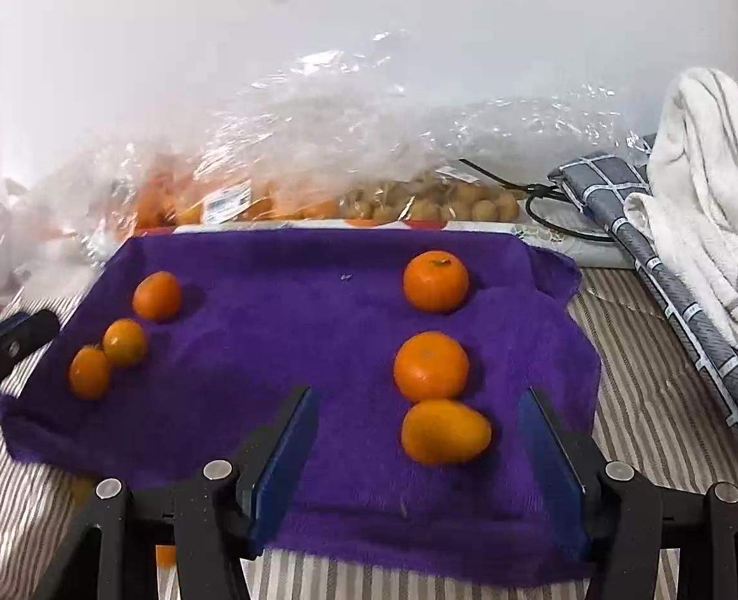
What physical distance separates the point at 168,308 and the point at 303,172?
171 mm

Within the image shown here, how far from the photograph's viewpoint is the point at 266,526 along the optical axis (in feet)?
0.232

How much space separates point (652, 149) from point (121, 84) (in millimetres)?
610

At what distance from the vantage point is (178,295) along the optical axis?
27.7 centimetres

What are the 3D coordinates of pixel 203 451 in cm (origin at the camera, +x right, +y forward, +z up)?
(-9.3, 19.3, -8.3)

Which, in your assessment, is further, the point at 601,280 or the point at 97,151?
the point at 97,151

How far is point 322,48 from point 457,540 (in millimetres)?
421

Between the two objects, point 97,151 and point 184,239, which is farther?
point 97,151

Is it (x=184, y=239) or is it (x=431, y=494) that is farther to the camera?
(x=184, y=239)

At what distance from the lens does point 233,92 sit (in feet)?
1.229

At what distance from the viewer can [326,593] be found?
13.8 centimetres

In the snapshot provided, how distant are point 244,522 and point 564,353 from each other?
0.170 m

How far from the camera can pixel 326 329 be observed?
25.6 centimetres

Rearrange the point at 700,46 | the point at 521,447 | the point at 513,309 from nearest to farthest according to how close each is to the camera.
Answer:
the point at 521,447 < the point at 513,309 < the point at 700,46

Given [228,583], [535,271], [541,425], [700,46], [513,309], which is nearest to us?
[228,583]

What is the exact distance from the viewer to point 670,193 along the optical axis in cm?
22.1

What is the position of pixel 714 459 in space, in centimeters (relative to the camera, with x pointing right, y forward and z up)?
(19.3, 14.6, -9.5)

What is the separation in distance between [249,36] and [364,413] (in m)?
0.390

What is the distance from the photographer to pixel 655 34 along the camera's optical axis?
0.899ft

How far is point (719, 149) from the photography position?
175mm

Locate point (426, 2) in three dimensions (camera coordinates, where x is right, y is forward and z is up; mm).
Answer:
(47, 307, 295)

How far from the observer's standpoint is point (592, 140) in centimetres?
23.3

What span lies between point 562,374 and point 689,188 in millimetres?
197
